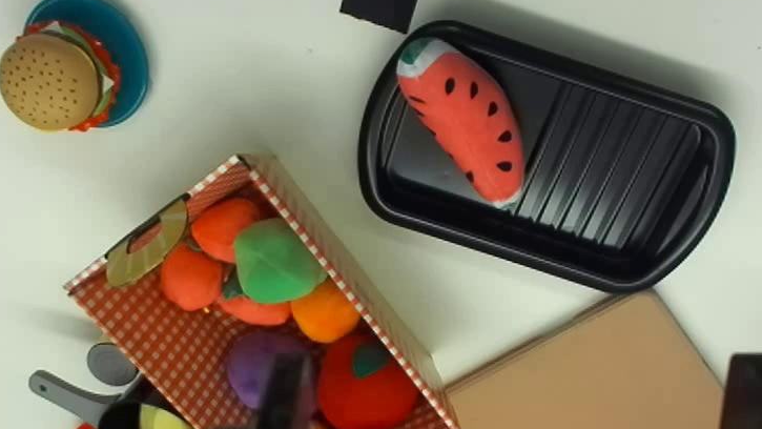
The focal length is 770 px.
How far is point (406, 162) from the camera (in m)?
0.582
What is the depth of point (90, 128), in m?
0.606
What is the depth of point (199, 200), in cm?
54.0
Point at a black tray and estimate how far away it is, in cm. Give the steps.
Location: (629, 147)
Edge pixels: (509, 259), (575, 62)
Size in pixels = √((575 - 509)² + (259 - 62)²) = 208 px
Real size ≈ 14.9 cm
Depth = focal length × real size / size in pixels = 770 × 14.9 / 208 = 55.2 cm
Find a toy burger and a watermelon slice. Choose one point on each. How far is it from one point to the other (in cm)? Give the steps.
Toy burger: pixel (73, 74), depth ≈ 52.8 cm
Watermelon slice: pixel (451, 92), depth ≈ 49.3 cm
Gap in the image plane ≈ 25.6 cm
Depth gap = 52.8 - 49.3 = 3.5 cm
Distance = √(gap in the image plane² + depth gap²) = √(25.6² + 3.5²) = 25.8 cm
